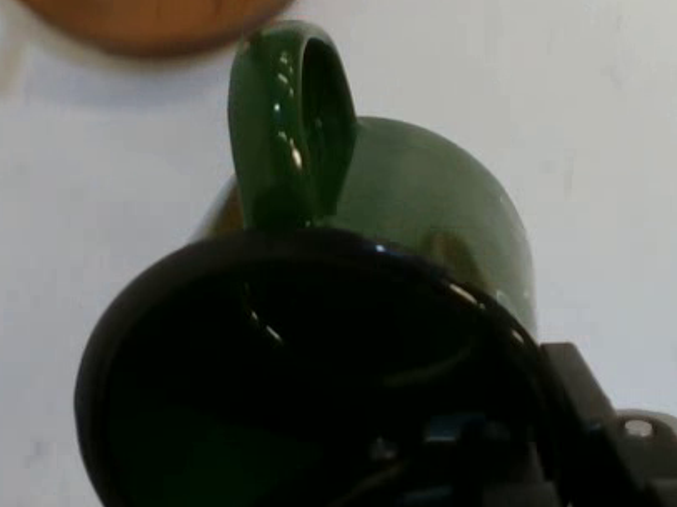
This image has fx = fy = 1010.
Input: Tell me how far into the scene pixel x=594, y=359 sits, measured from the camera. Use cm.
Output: 35 cm
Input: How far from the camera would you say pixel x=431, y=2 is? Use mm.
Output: 402 mm
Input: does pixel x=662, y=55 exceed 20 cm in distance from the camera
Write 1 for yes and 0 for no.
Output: 1
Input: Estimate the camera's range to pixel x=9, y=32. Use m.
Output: 0.41 m
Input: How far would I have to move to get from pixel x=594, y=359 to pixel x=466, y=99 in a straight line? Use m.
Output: 0.11 m
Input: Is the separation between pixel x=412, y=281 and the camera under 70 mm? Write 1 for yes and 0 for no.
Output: 0
